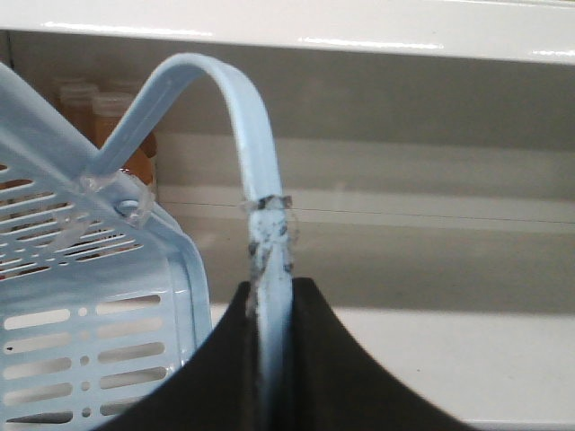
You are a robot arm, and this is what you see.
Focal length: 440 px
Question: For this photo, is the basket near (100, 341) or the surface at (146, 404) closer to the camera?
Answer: the surface at (146, 404)

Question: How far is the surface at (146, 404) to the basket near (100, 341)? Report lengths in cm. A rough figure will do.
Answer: 28 centimeters

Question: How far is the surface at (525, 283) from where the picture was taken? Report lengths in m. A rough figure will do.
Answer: 0.54 meters

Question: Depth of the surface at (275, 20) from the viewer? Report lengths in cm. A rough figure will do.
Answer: 22 centimeters

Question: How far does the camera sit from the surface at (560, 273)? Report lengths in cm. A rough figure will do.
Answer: 57 centimeters

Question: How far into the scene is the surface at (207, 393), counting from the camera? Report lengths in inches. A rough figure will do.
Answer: 3 inches

